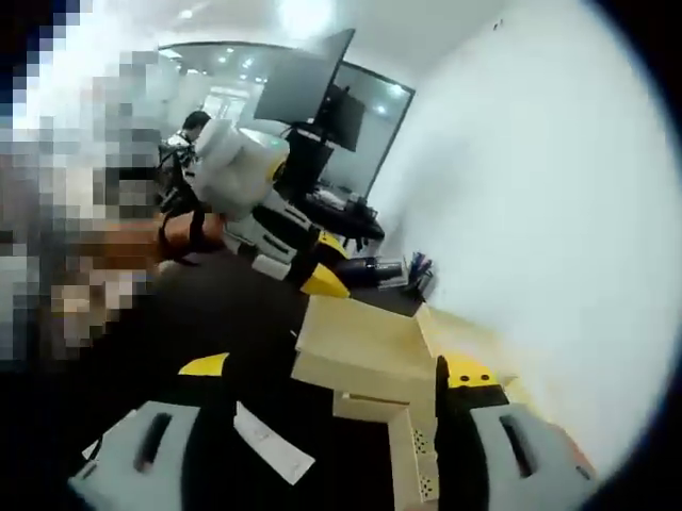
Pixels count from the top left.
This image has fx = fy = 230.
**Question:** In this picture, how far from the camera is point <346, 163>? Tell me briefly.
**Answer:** 2.44 metres.

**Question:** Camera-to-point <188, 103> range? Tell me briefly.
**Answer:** That's 2.19 metres.

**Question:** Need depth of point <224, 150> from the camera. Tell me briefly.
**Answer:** The depth is 0.13 metres.

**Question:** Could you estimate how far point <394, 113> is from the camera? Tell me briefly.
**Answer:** 2.17 metres, roughly.

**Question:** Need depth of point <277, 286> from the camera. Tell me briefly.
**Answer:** Roughly 0.47 metres from the viewpoint.

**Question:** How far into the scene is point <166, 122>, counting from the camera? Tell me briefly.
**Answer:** About 2.26 metres.

